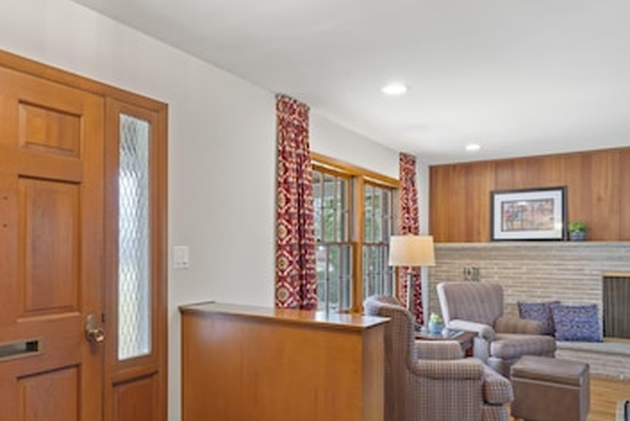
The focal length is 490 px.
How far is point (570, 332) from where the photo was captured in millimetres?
5758

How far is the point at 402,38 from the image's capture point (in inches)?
110

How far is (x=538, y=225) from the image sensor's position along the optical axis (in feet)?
20.9

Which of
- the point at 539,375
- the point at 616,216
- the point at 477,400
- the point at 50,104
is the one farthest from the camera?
the point at 616,216

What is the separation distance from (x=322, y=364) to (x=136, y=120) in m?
1.51

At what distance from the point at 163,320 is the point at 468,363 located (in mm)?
1883

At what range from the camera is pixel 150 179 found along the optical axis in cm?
248

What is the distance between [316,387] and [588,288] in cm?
486

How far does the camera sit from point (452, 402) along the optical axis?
3063 millimetres

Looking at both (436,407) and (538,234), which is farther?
(538,234)

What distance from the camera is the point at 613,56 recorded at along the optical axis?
322 cm

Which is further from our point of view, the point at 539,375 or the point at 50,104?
the point at 539,375

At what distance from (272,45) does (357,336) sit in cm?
165

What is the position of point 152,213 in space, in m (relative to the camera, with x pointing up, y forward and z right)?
(-0.02, 2.46, -0.86)

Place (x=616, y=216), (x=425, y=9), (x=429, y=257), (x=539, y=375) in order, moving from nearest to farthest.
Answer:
1. (x=425, y=9)
2. (x=539, y=375)
3. (x=429, y=257)
4. (x=616, y=216)

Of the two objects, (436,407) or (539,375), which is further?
(539,375)

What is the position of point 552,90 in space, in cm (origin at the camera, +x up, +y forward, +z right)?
(83, 383, 164)

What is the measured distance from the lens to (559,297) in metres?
6.08

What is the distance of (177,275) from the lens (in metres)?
2.61

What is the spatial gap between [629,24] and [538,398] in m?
2.43

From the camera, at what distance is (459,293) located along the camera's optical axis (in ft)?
17.8

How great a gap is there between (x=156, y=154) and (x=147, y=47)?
22.1 inches

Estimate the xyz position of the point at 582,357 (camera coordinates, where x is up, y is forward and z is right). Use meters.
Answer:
(-1.61, 5.54, 2.81)
